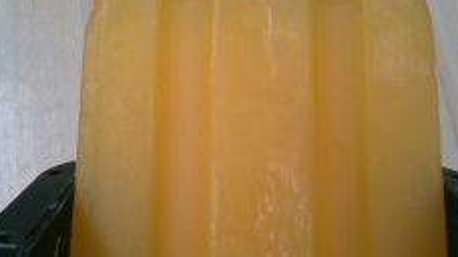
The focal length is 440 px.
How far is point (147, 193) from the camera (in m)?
0.078
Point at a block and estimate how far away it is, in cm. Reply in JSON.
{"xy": [254, 163], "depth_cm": 7.6}
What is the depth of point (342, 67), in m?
0.081
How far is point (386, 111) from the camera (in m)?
0.079
